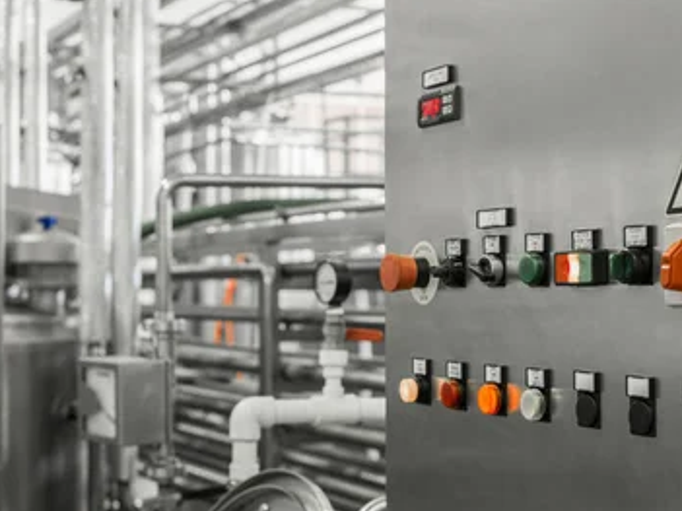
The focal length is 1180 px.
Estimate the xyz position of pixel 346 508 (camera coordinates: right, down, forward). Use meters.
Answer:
(0.02, 0.70, 3.26)

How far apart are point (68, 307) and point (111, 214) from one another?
0.81 metres

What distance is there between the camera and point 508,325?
1.27 m

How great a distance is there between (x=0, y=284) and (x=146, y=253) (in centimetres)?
136

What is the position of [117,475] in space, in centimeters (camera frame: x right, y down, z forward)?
(-54, 53, 281)

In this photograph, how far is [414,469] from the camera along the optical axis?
144 cm

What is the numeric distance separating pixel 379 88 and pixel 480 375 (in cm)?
702

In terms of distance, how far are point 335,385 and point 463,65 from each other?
4.04 ft

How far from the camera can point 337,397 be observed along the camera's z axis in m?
2.46

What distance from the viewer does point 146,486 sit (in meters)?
2.79

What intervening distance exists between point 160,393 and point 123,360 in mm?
118

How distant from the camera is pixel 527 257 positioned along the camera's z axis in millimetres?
1228

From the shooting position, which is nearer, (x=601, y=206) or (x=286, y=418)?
(x=601, y=206)

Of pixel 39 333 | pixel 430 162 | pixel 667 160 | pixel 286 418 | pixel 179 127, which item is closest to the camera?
pixel 667 160

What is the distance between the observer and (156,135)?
193 inches

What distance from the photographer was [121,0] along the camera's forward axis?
2.76 m

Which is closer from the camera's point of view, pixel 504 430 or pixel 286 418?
pixel 504 430

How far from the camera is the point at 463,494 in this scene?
1357mm

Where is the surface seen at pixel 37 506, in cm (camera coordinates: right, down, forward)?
(-77, 64, 295)

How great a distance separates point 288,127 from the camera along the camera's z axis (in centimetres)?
699

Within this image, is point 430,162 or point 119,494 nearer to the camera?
point 430,162

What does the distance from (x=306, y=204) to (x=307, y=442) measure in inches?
31.6

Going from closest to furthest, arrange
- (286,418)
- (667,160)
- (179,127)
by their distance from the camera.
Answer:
(667,160)
(286,418)
(179,127)
